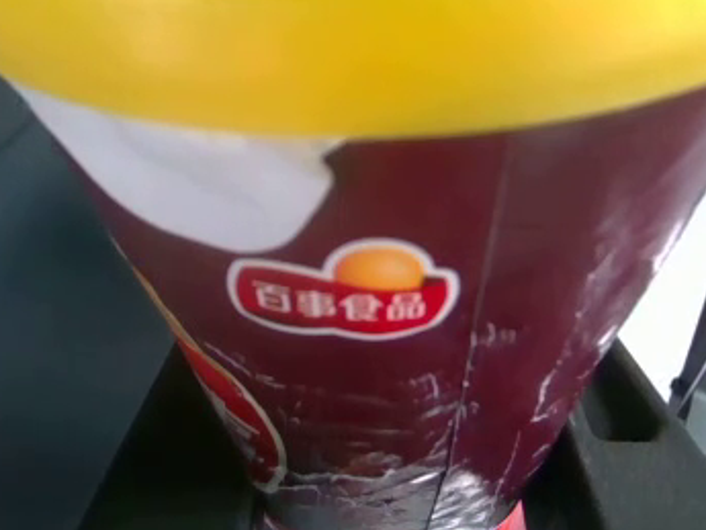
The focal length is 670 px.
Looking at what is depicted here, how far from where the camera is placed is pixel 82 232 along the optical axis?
0.30 m

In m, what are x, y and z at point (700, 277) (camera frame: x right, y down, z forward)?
(0.241, 0.009, 0.473)

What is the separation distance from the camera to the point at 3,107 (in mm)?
308

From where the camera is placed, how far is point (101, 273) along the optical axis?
0.29 meters

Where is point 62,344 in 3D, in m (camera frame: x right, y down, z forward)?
(-0.121, 0.033, 0.273)

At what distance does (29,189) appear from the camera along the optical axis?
0.31 m

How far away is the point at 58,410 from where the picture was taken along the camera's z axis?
0.848ft

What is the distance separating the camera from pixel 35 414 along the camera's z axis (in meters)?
0.26

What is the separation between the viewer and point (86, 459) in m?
0.25

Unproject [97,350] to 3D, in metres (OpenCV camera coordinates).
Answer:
(-0.106, 0.036, 0.273)

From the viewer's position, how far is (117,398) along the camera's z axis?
263 mm

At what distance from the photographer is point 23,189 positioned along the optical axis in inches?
12.27
